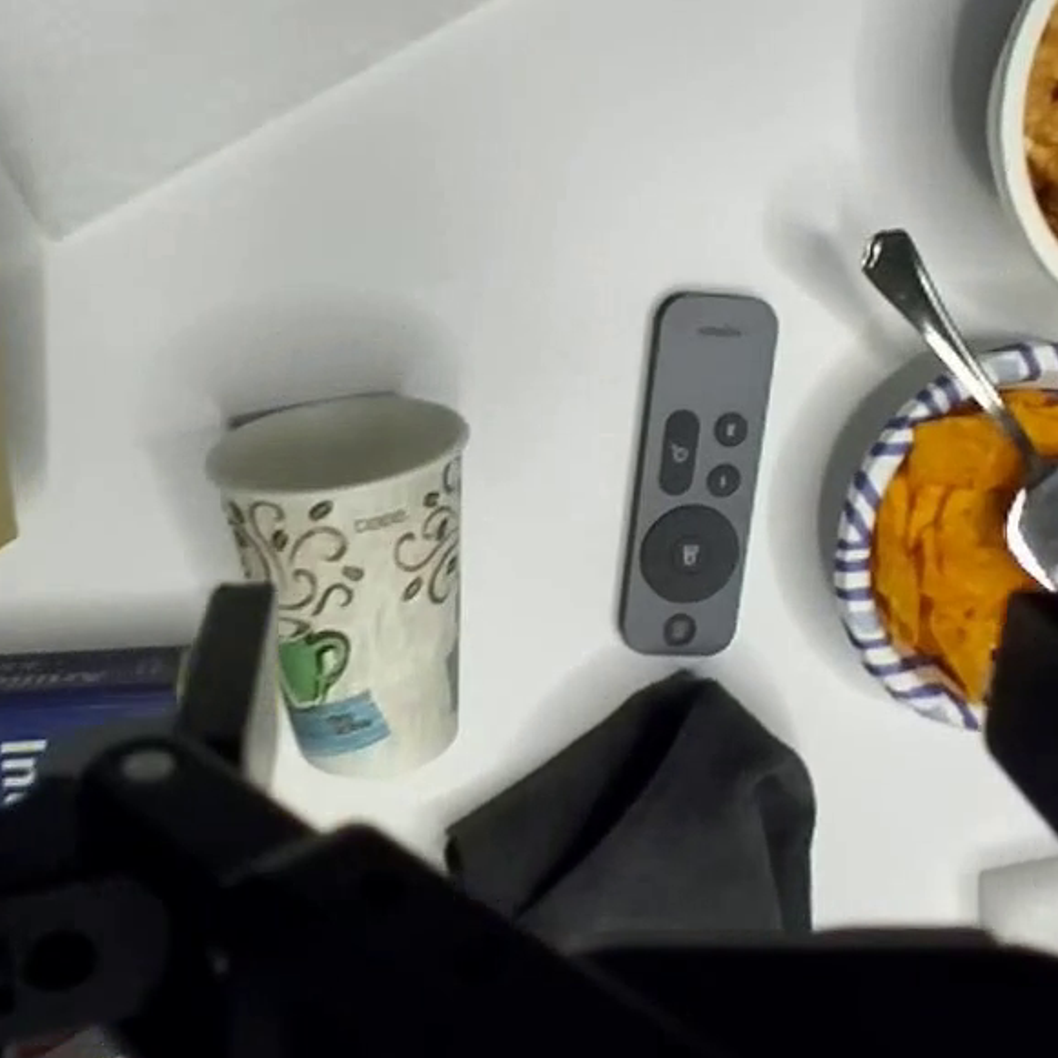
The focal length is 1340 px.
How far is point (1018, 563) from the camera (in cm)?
51.1
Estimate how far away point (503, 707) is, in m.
0.53
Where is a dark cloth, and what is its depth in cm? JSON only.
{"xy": [658, 824], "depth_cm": 49.5}
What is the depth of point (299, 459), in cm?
43.8
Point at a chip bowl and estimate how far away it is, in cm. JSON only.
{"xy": [847, 549], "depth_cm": 48.9}
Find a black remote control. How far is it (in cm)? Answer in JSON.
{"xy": [700, 474], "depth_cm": 50.5}
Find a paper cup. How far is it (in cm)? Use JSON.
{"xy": [357, 605], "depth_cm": 42.8}
